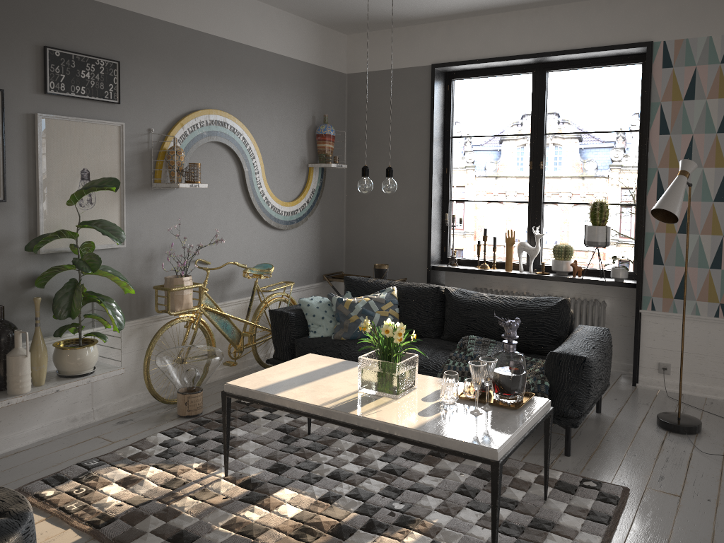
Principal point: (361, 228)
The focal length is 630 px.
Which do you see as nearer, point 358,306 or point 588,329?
point 588,329

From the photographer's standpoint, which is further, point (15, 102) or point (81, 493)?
point (15, 102)

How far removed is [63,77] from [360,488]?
2.84 m

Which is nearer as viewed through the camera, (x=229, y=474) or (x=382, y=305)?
(x=229, y=474)

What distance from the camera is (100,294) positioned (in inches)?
145

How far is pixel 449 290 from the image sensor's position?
4536 mm

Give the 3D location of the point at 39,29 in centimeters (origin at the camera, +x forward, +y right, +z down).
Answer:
(355, -183, -113)

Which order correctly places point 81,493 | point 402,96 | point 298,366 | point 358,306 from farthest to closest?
1. point 402,96
2. point 358,306
3. point 298,366
4. point 81,493

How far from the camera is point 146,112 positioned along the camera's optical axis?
4.20 metres

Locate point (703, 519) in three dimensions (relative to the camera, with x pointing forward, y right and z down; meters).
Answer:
(2.88, 1.57, 1.34)

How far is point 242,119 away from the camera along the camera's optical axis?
4.97 m

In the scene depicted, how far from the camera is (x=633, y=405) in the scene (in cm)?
440

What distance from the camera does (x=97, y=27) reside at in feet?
12.7

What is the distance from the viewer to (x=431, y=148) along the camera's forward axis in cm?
568

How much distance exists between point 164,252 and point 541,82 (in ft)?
11.1

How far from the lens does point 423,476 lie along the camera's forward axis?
324 centimetres

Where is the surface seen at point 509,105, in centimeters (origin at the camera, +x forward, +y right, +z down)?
(3692, 870, -726)

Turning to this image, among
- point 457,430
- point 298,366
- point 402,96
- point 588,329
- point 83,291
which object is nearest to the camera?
point 457,430

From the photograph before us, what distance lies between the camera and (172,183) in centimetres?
415

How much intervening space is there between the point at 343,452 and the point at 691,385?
110 inches

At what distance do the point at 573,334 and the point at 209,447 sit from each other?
2352 mm

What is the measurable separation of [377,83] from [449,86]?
0.70 meters

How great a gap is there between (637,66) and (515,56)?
31.7 metres
